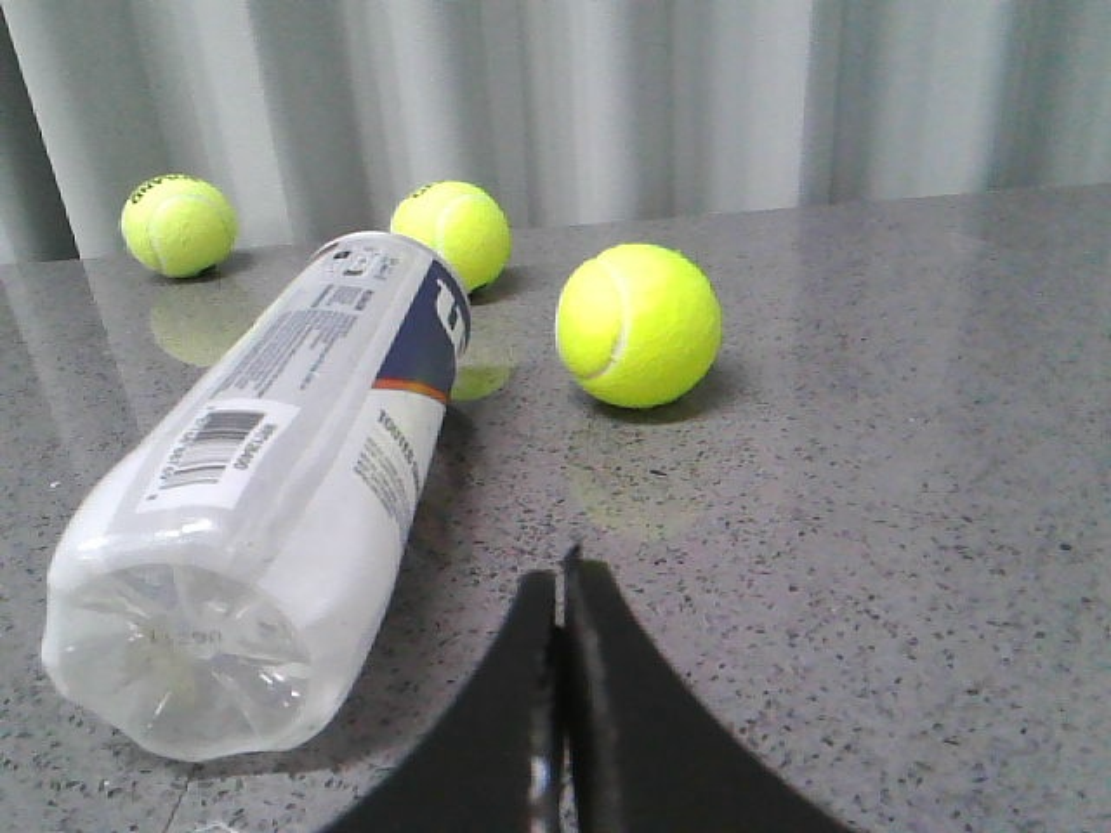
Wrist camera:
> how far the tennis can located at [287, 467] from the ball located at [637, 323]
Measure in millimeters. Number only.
160
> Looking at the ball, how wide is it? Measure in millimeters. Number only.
65
